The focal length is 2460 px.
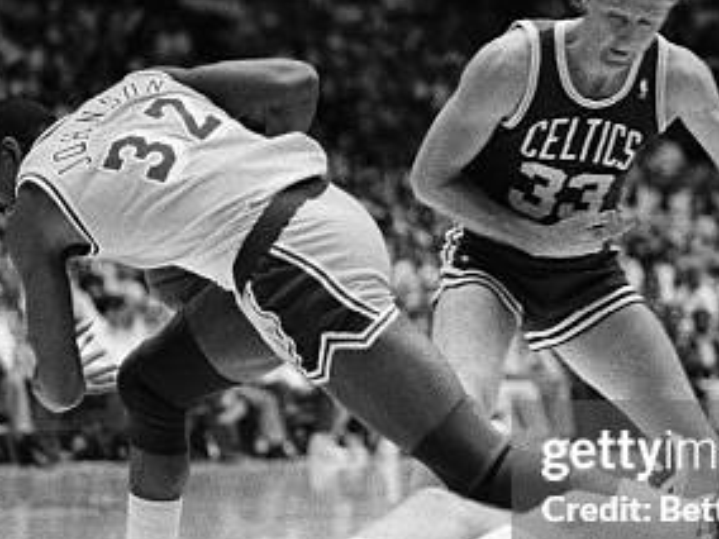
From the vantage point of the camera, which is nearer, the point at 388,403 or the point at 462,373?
the point at 388,403

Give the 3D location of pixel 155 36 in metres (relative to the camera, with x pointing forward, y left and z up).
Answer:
(23.31, 1.93, 2.20)

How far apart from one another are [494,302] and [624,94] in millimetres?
611

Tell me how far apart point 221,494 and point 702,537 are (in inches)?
331

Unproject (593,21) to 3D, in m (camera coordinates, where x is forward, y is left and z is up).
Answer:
(5.96, -0.57, 0.60)

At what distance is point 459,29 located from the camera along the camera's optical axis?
26.3 m

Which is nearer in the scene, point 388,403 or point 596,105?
point 388,403

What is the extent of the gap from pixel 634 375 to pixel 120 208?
168cm

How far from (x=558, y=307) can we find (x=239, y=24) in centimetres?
1803

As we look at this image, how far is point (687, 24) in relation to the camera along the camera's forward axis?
89.8ft

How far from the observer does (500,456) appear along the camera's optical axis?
196 inches

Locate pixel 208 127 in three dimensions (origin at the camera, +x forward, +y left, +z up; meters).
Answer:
(5.30, 0.32, 0.31)

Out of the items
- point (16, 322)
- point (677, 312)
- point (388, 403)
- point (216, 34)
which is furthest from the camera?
point (216, 34)

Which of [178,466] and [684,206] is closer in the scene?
[178,466]

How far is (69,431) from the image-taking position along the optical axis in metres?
16.5

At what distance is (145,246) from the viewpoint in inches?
204

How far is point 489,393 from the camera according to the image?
19.5 feet

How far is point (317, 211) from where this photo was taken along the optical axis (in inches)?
204

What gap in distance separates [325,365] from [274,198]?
0.38 meters

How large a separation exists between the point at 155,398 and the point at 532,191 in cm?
108

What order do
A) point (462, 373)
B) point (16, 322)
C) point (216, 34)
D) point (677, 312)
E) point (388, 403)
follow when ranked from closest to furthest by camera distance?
point (388, 403) → point (462, 373) → point (16, 322) → point (677, 312) → point (216, 34)

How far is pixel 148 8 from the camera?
24096 millimetres

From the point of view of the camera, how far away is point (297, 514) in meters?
11.8
